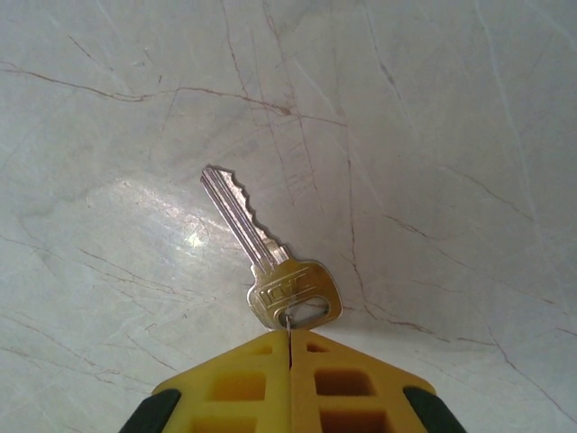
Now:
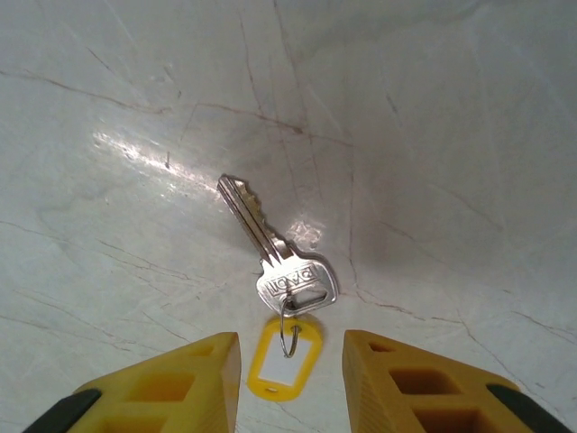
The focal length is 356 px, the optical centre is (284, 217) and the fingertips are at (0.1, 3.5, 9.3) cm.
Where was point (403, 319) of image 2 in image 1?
[423, 341]
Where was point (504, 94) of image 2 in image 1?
[516, 52]
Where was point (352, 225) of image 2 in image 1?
[353, 222]
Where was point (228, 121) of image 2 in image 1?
[211, 105]
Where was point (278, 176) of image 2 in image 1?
[266, 165]
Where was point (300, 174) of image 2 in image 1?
[291, 162]
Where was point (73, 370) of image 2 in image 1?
[53, 407]
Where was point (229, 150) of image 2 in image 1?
[213, 138]
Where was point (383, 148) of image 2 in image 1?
[382, 126]
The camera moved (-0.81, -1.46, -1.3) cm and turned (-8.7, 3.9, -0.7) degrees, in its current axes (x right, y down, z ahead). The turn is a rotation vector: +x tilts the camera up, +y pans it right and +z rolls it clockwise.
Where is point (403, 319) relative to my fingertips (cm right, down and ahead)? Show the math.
Match in image 1: (423, 341)
Lens distortion: small
Corrected for the turn = (423, 341) rotated by (8.7, -3.9, 0.7) degrees = (390, 282)
Shift in y = 282 - 319 = -37 px
Pixels from centre = 282 - 217 = 65 px
Depth = (focal length * move down - pixels from centre * move ahead) / shift = (356 * (-1.46) - 65 * (-1.3)) / (-37) = (-519.76 - (-84.5)) / (-37) = -435.26 / (-37) = 11.8 cm
Right of the camera = (x - centre x) * depth / focal length = (403 - 284) * 11.8 / 356 = 3.9 cm
Down from the camera = (y - centre y) * depth / focal length = (319 - 217) * 11.8 / 356 = 3.4 cm
Offset = (right, down, depth) - fingertips = (3.9, 3.4, 11.8) - (0.1, 3.5, 9.3) = (3.8, -0.1, 2.5) cm
If I closed now, would that point be between the fingertips? no
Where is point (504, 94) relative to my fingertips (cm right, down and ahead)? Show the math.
Match in image 1: (516, 52)
Lens distortion: small
Corrected for the turn = (516, 52) rotated by (8.7, -3.9, 0.7) degrees = (503, -7)
Shift in y = -7 - 94 = -101 px
Pixels from centre = -7 - 217 = -224 px
Depth = (focal length * move down - pixels from centre * move ahead) / shift = (356 * (-1.46) - (-224) * (-1.3)) / (-101) = (-519.76 - 291.2) / (-101) = -810.96 / (-101) = 8.0 cm
Right of the camera = (x - centre x) * depth / focal length = (504 - 284) * 8.0 / 356 = 4.9 cm
Down from the camera = (y - centre y) * depth / focal length = (94 - 217) * 8.0 / 356 = -2.8 cm
Offset = (right, down, depth) - fingertips = (4.9, -2.8, 8.0) - (0.1, 3.5, 9.3) = (4.8, -6.3, -1.3) cm
If I closed now, would that point be between the fingertips? no
